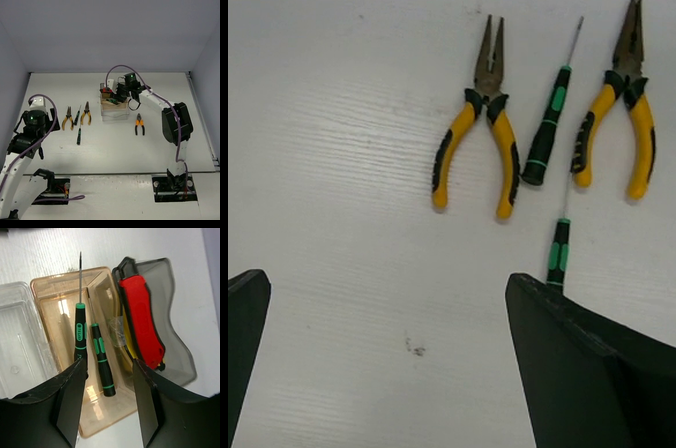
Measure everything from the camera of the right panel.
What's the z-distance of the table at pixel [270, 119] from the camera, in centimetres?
34.4 cm
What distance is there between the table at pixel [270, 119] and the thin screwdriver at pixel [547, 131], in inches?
8.5 in
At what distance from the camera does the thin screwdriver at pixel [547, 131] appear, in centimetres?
35.3 cm
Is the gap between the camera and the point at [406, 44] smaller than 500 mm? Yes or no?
Yes
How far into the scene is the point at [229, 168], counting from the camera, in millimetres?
335 mm
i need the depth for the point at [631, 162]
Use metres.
0.370 m
